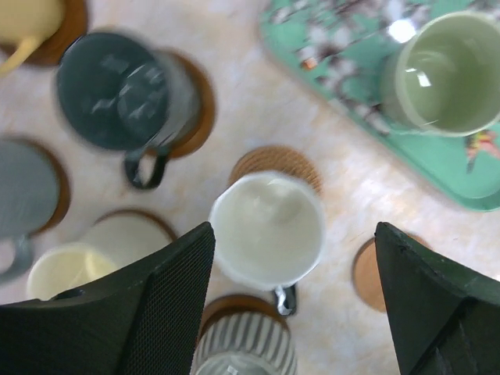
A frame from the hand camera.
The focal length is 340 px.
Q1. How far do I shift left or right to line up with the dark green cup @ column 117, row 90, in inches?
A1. left 6.5 inches

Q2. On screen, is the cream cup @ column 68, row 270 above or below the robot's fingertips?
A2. below

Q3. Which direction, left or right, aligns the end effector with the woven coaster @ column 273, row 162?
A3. left

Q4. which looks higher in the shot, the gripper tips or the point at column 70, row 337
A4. the gripper tips

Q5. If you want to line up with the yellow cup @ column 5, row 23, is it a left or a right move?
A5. left

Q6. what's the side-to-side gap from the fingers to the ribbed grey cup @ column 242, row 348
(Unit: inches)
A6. left 1.8 inches

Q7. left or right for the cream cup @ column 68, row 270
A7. left

